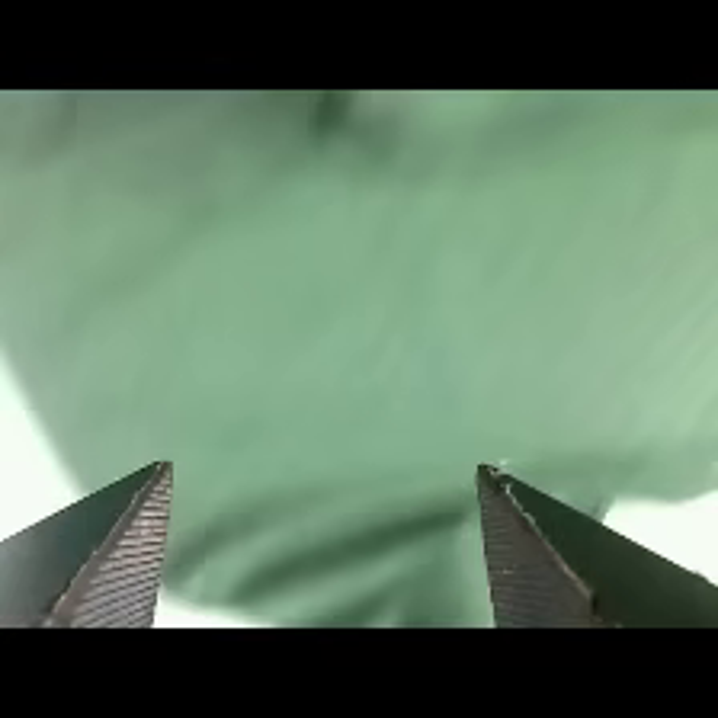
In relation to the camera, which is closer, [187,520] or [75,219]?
[75,219]

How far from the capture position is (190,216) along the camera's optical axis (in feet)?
0.68

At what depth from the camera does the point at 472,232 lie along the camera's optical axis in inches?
9.80

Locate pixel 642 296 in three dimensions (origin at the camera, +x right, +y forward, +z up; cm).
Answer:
(12.0, 30.1, 2.9)

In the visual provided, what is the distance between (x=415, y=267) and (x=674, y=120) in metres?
0.10

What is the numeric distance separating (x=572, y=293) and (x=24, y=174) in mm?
191

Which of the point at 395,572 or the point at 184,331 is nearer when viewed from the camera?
the point at 184,331

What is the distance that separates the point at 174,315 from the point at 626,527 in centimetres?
28.0

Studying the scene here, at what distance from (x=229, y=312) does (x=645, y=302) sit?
6.76 inches

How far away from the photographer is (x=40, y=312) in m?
0.20

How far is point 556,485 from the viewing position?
1.141 feet

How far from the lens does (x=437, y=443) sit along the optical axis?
29.8 centimetres

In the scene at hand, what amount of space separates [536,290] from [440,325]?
0.129ft

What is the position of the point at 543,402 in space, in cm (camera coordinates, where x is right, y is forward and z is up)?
(8.4, 31.0, -1.2)

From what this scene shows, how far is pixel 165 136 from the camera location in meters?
0.19

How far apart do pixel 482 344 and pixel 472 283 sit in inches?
1.07

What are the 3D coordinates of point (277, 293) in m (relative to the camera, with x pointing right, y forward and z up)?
(-0.017, 0.231, 0.023)

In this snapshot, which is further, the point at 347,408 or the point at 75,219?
the point at 347,408

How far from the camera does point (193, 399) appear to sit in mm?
240

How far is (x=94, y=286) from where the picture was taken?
0.21 m

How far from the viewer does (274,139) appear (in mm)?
204
